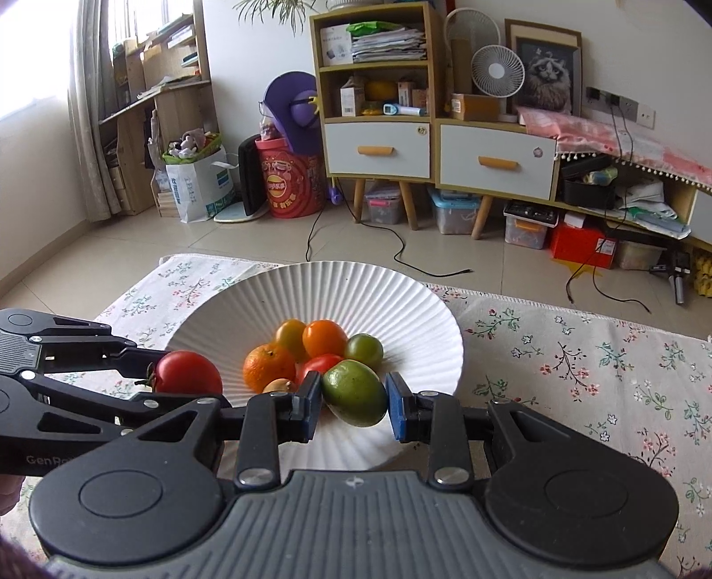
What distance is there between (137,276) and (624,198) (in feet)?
5.68

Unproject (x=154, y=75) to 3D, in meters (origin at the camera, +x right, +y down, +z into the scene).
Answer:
(-1.291, -1.473, 1.472)

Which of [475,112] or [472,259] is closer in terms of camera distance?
[475,112]

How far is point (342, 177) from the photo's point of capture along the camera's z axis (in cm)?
108.5

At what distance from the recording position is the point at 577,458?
0.05m

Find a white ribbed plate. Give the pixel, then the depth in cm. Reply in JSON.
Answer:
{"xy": [410, 312], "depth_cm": 24.3}

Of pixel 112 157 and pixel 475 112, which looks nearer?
pixel 475 112

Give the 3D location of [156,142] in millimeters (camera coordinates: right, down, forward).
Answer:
(-954, -777, 1260)

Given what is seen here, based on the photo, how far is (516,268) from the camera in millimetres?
910

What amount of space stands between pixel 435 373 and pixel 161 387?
153 mm

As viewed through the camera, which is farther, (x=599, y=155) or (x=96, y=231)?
(x=96, y=231)

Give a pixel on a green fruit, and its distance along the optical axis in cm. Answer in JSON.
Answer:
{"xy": [355, 392], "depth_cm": 12.9}

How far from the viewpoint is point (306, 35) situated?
989 millimetres

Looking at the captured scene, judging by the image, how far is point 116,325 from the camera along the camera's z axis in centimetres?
31.6

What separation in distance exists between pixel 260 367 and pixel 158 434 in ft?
0.46

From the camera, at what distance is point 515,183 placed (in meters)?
0.86

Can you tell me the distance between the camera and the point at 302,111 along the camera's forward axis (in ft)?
3.40

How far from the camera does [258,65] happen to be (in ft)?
3.81

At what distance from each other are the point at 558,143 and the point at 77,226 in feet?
8.46
